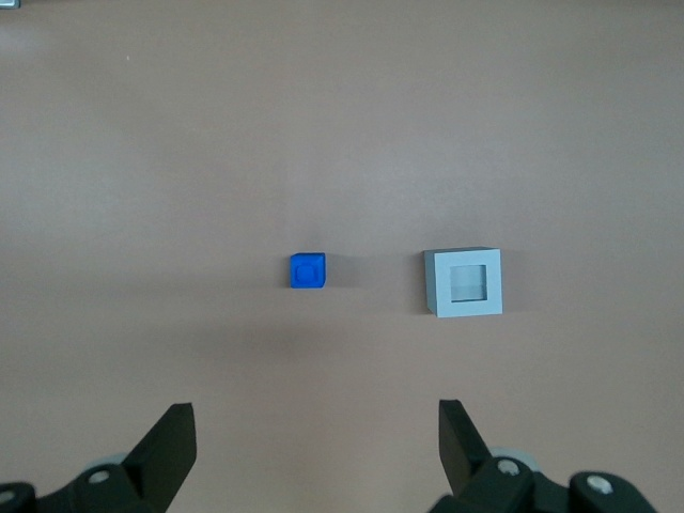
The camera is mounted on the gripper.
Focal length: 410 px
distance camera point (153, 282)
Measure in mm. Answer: 653 mm
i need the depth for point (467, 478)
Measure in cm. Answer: 10.6 cm
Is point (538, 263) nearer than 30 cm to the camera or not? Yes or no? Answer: No
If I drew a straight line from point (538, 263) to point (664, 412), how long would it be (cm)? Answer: 31.8 cm
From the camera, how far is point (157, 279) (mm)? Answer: 653 mm
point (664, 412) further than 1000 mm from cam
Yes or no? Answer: No
